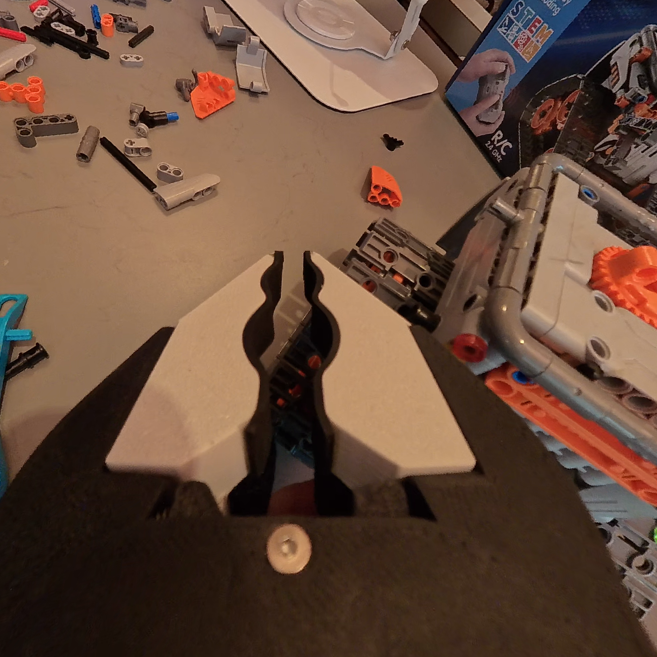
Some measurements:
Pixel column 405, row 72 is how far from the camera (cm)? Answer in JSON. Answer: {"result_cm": 35.8}
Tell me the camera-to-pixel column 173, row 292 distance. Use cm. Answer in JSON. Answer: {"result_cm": 18.5}
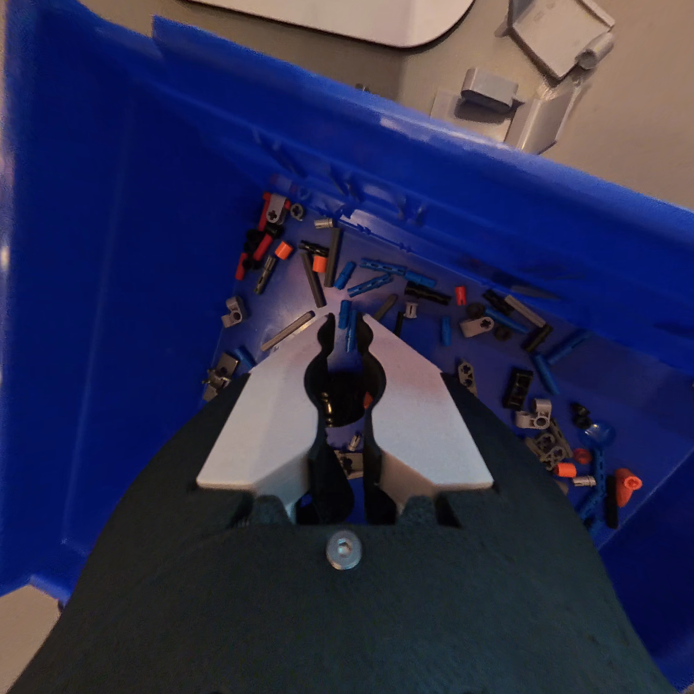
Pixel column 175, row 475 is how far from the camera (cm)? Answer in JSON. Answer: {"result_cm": 6.5}
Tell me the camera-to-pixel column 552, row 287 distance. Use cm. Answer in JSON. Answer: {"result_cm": 10.6}
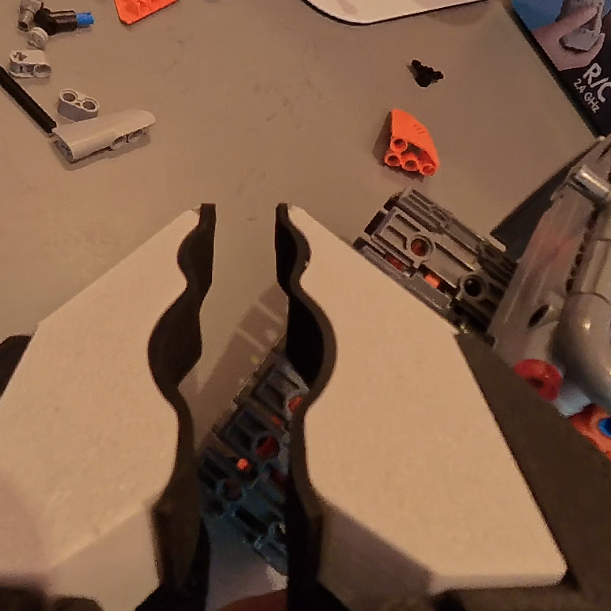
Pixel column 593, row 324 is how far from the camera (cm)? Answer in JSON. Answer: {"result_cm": 11.2}
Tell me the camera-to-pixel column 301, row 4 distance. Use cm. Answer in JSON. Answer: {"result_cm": 33.0}
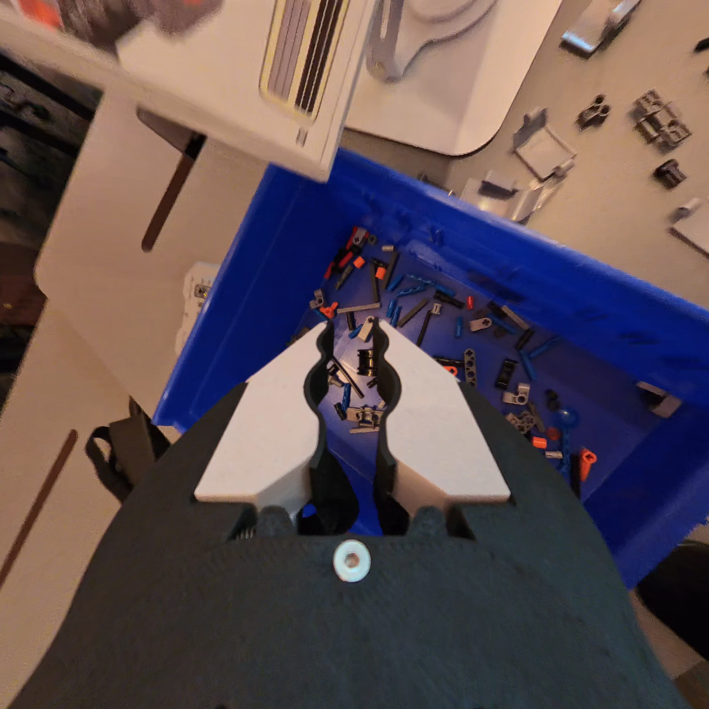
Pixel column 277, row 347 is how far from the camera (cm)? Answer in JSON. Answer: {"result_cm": 27.4}
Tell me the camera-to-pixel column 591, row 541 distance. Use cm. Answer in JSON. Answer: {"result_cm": 5.5}
